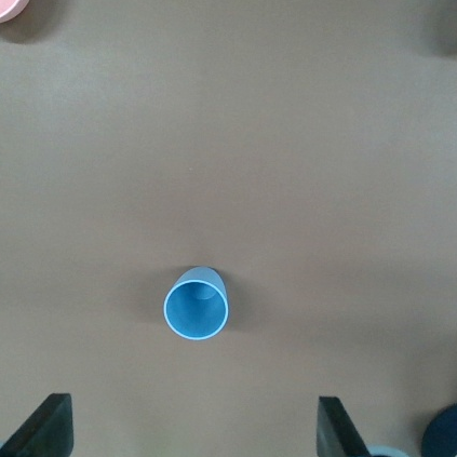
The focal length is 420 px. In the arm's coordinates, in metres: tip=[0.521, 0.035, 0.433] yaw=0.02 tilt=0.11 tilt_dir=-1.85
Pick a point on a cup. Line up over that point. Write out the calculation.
Cup: at (196, 304)
Going straight down, the gripper lands at: (225, 228)
Offset right in the picture ≈ -0.042 m
Offset up in the picture ≈ -0.103 m
Picture right, in the arm's axes = (cos(yaw), sin(yaw)) = (cos(0.02), sin(0.02)) = (1.000, 0.020)
Picture up, in the arm's axes = (-sin(yaw), cos(yaw)) = (-0.020, 1.000)
Move = offset right · picture right + offset up · picture up = -0.042 · (1.000, 0.020) + (-0.103) · (-0.020, 1.000) = (-0.040, -0.104) m
Target = tip + move = (0.521, 0.035) + (-0.040, -0.104) = (0.481, -0.069) m
Distance to move = √((-0.040)² + (-0.104)²) = 0.111 m
Lined up before moving (within 0.02 m)? 0.111 ≥ 0.02, so no
